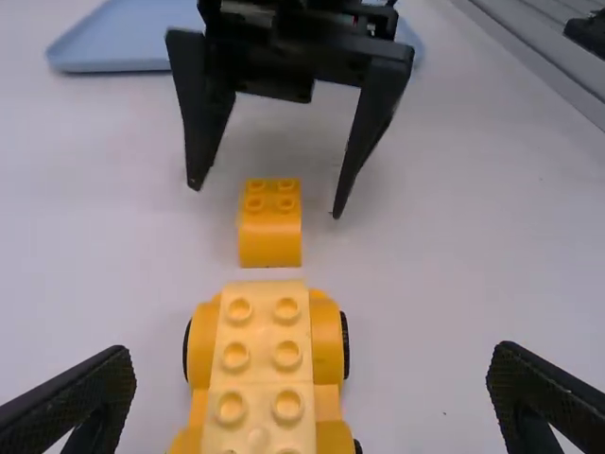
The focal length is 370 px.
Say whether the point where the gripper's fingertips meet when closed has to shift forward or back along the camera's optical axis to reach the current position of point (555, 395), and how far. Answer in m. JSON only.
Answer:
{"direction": "back", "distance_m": 0.025}

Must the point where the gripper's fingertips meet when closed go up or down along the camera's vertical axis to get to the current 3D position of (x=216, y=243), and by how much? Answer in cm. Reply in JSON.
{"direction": "up", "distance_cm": 2.7}

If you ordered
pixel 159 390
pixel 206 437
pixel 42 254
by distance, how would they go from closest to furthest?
1. pixel 206 437
2. pixel 159 390
3. pixel 42 254

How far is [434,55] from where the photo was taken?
0.406 meters

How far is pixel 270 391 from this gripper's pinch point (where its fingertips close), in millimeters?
25

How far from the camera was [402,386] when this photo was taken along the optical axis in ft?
0.499

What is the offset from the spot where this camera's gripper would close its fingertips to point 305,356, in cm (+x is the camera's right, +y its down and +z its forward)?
(-0.2, 0.6, 2.5)

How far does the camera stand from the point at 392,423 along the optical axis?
0.465 feet

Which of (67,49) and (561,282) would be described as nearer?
(561,282)

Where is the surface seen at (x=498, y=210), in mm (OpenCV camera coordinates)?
(117, -13, 229)

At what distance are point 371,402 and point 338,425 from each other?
0.037m

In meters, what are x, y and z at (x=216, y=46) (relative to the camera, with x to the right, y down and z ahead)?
(-0.049, -0.095, 0.190)

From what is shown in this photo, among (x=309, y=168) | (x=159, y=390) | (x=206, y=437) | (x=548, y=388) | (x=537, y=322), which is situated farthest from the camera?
(x=309, y=168)

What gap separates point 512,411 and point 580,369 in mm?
103

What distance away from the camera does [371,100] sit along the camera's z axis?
17.3 cm

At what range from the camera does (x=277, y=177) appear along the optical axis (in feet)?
0.819

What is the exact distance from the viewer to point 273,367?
116 millimetres

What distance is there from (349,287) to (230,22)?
0.493 ft

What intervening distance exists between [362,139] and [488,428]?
0.439 feet

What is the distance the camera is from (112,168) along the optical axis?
9.98 inches

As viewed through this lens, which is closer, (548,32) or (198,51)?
(198,51)

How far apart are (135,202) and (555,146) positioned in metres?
0.306

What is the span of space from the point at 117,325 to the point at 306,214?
116mm

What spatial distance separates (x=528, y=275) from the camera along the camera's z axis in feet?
0.635

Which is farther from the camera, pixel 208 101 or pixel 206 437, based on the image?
pixel 208 101

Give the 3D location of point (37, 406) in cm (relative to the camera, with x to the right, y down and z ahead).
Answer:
(-4.7, 3.0, 6.3)

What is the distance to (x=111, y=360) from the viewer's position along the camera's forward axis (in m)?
0.085
